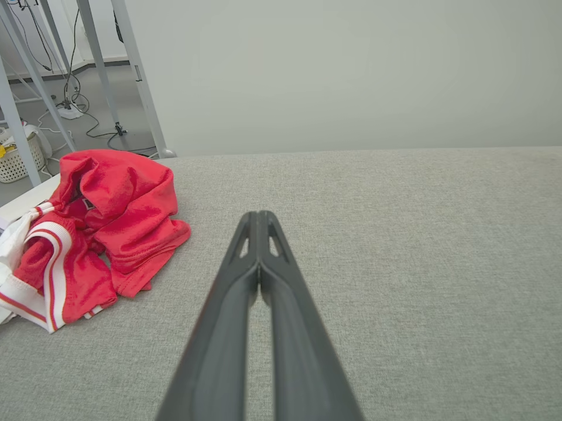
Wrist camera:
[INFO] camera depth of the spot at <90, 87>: 1858 mm.
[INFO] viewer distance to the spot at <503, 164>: 395 mm.
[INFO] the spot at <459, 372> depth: 199 mm.
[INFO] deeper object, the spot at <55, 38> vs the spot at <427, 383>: The spot at <55, 38>.
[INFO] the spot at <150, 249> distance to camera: 242 mm.
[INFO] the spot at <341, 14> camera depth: 485 mm.
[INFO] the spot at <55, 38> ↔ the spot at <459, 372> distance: 2409 mm.
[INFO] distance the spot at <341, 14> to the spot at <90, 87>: 2085 mm.
